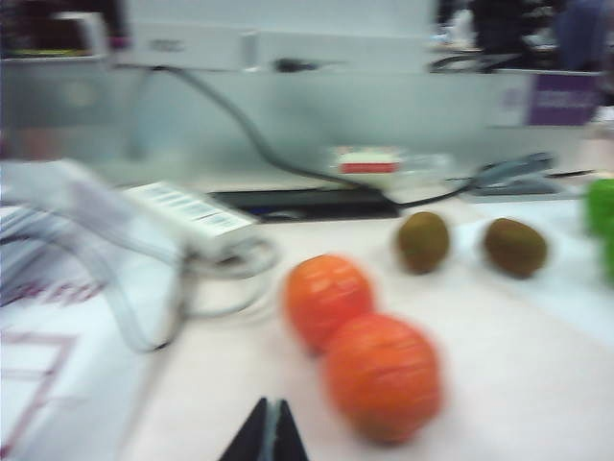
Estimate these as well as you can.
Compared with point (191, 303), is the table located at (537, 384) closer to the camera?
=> yes
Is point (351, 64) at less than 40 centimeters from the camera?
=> no
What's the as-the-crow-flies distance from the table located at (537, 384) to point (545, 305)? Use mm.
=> 112 millimeters
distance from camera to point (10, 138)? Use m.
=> Its depth is about 0.577 meters.
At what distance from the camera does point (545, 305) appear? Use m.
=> Its depth is about 0.412 meters.
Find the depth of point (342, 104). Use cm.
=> 65.1 centimeters.
